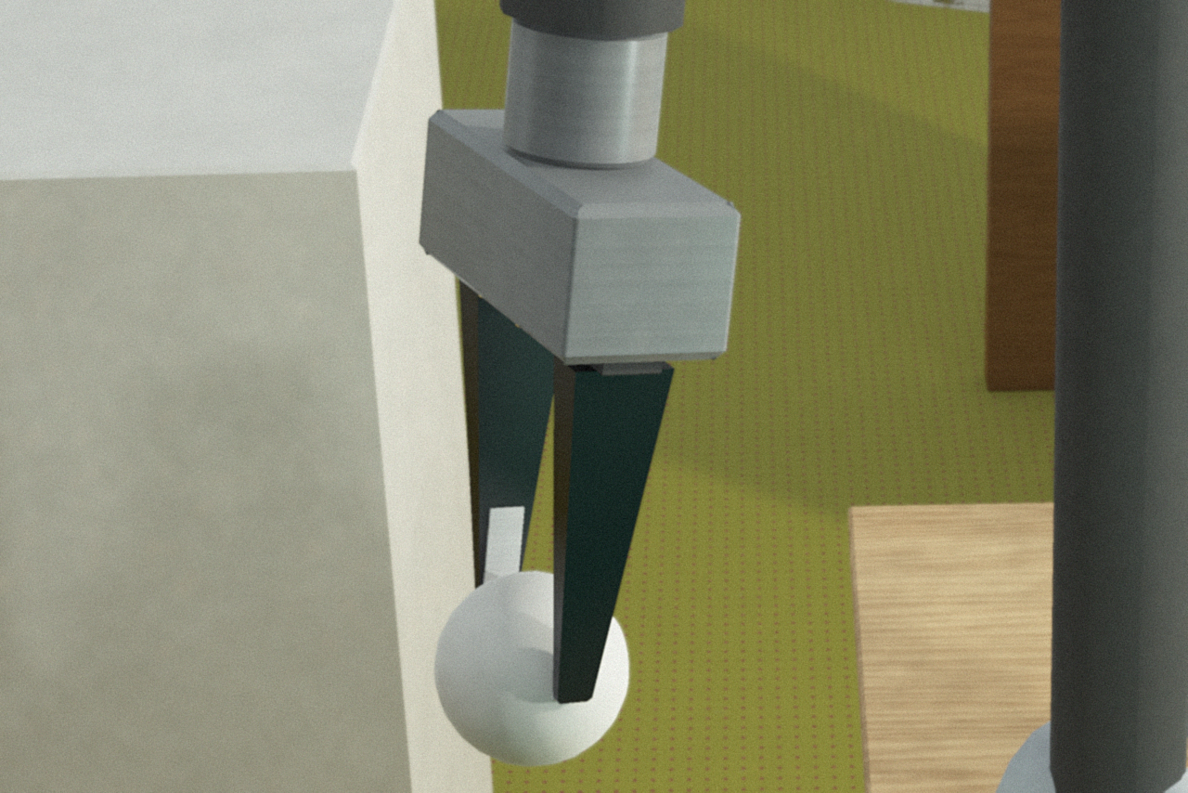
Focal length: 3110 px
1. How much farther away does point (689, 690) sit than point (461, 654)? I need it in m. Number only.
2.00
2. Camera-to-ball at (517, 675) range? I need it in m. Number only.
1.03
3. Quick sanity check: point (1091, 788) more than 2.5 metres out from the camera? Return a boolean.
False
4. Looking at this photo, what's the depth of point (402, 205)? I need it in m. Number only.
2.25
5. What distance separates point (1042, 520) from the camera? I need it in m. Number only.
1.83
6. How far off is the ball at (517, 675) from point (461, 654)? I need it in m. Number only.
0.02
